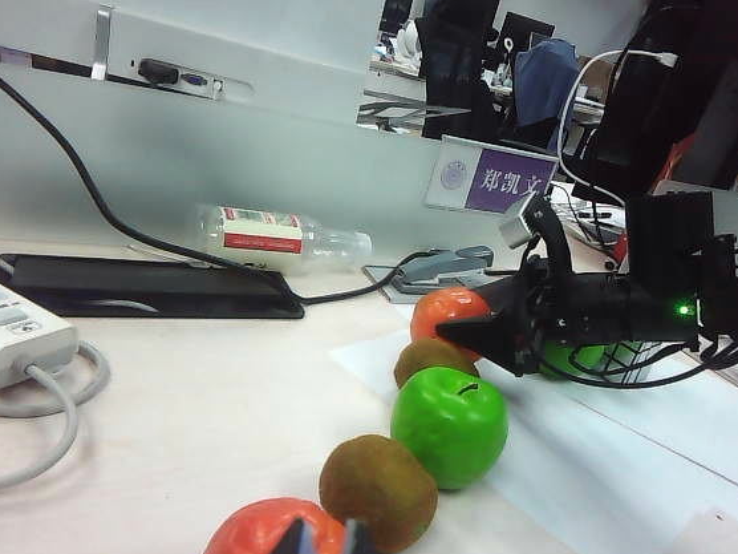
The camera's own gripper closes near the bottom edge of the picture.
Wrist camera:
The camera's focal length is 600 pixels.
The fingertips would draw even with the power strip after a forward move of 25.5 centimeters.
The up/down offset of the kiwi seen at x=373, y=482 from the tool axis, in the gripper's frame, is 18.1 centimeters down.
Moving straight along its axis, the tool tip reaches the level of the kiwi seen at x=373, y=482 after 17.9 centimeters.
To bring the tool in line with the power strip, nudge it left.
